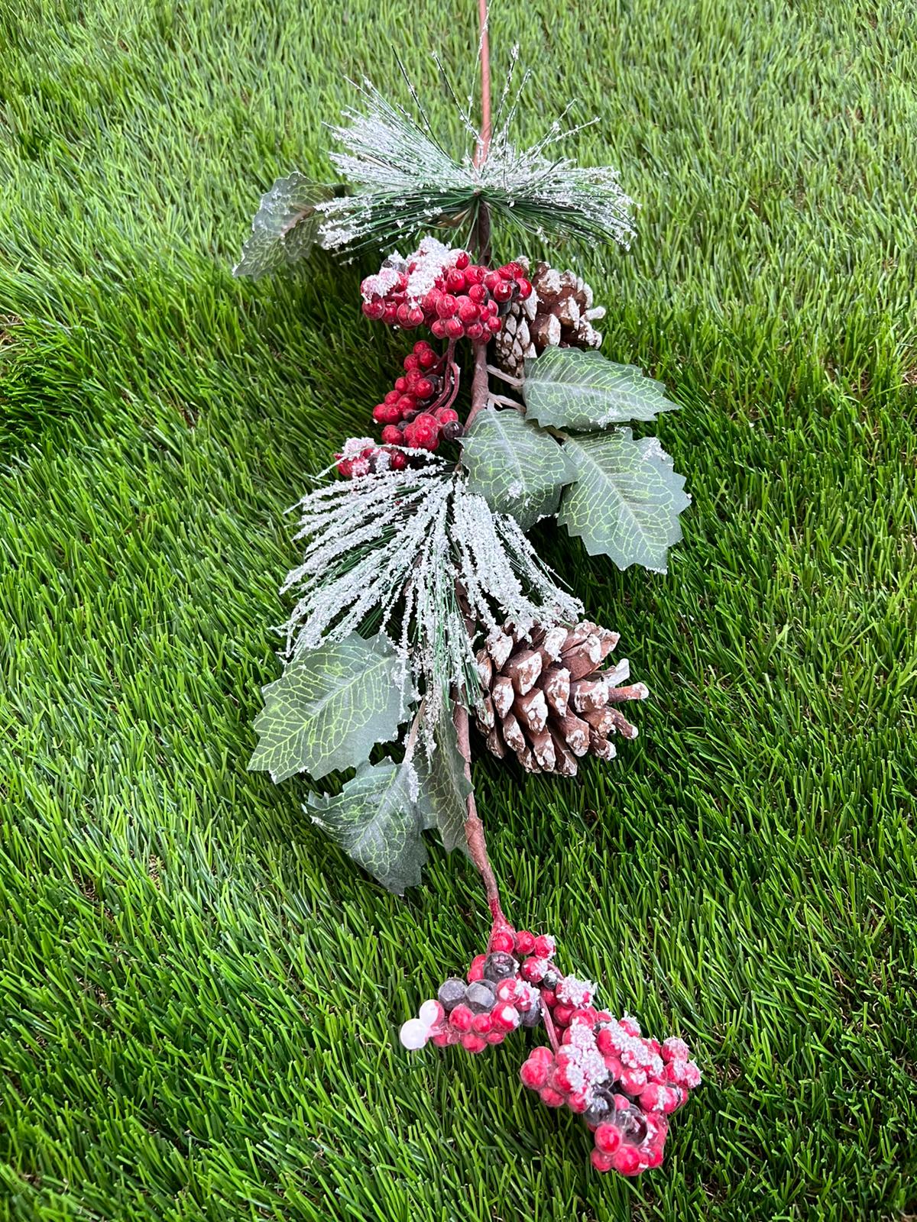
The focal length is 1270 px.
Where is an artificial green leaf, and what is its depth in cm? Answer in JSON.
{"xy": [588, 391], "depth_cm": 46.7}
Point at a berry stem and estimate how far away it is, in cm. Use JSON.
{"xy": [474, 820], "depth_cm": 43.7}
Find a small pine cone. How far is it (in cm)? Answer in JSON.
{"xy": [553, 696], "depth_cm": 43.3}
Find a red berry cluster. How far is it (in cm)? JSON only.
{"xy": [572, 1060], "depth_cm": 37.4}
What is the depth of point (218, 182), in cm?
58.9
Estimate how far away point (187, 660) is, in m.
0.479
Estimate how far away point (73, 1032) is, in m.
0.414
